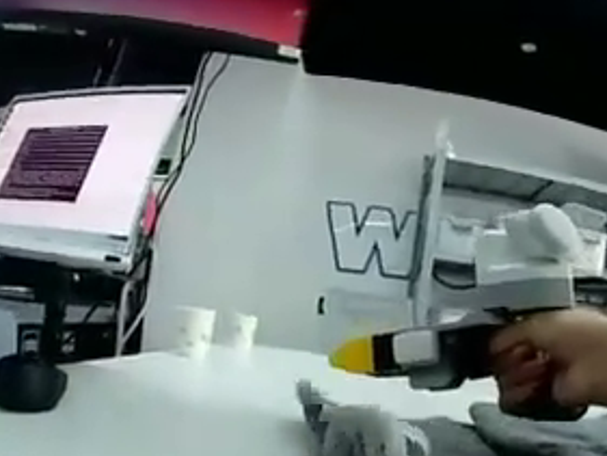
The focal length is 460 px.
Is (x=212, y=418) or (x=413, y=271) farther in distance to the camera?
(x=413, y=271)

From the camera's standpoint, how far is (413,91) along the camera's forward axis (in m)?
3.192

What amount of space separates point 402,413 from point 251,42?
1.608 ft

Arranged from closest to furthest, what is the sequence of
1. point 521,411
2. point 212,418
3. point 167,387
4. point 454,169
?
point 521,411, point 212,418, point 167,387, point 454,169

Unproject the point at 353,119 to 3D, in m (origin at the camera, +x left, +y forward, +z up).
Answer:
(-0.321, 3.176, 0.766)

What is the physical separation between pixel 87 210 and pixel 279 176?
7.809 ft

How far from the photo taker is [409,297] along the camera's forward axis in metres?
2.875

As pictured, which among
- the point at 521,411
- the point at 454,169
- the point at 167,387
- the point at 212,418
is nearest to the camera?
the point at 521,411

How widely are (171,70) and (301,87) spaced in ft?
3.754

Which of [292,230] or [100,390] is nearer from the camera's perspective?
[100,390]

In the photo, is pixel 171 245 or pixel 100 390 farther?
pixel 171 245

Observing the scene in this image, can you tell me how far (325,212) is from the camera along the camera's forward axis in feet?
9.964

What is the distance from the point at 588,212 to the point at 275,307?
6.435 ft

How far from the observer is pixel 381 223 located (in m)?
2.993

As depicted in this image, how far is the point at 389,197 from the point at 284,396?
2.628m

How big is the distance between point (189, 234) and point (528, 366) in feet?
8.997

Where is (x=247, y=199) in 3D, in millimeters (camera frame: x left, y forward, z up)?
(356, 2872, 181)

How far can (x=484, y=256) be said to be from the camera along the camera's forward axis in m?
0.292

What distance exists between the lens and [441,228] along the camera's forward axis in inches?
97.77

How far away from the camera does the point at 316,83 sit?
10.766 ft

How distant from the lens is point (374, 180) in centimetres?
306.1

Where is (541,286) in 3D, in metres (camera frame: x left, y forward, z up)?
(-0.149, 0.259, -0.034)

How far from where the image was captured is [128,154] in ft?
1.823
